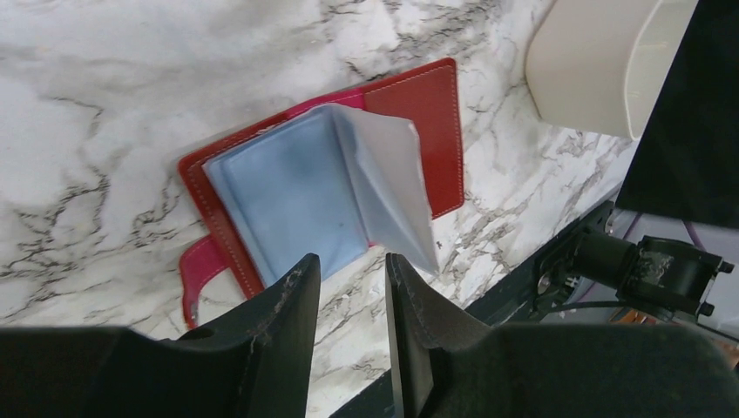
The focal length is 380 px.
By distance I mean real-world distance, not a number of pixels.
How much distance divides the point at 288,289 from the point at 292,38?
0.433ft

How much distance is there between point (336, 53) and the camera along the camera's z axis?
0.650ft

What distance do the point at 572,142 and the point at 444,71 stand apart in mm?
269

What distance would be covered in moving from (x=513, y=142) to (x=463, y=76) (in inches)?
3.88

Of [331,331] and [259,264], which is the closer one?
[259,264]

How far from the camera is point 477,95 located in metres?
0.283

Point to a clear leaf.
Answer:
(388,174)

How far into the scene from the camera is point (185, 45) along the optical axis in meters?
0.154

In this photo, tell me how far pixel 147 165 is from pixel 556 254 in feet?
1.454

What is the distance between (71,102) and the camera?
136 mm

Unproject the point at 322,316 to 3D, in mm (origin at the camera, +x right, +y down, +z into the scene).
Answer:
(-34, 69, 251)

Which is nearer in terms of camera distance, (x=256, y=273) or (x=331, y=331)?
(x=256, y=273)

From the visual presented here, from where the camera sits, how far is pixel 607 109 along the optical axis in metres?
0.274

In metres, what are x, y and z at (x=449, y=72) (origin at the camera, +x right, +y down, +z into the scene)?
(0.043, -0.079, 0.212)

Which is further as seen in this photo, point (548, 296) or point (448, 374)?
point (548, 296)

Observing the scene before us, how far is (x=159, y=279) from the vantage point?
176mm

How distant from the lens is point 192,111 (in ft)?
0.533

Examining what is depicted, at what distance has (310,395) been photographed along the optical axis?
0.880ft
